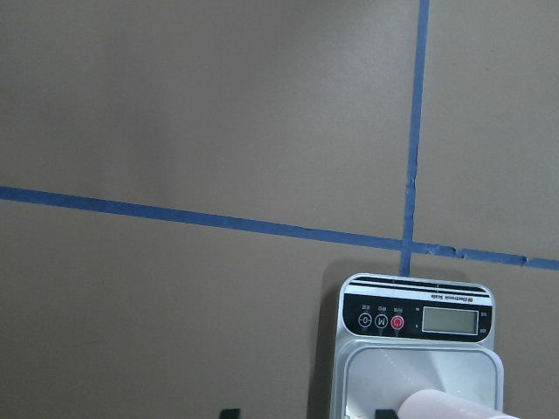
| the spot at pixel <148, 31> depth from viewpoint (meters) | 0.343 |
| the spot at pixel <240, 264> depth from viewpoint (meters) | 0.345 |
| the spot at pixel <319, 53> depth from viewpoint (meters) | 0.372 |
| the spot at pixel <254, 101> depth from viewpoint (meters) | 0.357 |
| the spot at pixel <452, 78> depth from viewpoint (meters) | 0.397 |
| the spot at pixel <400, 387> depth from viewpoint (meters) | 0.328 |
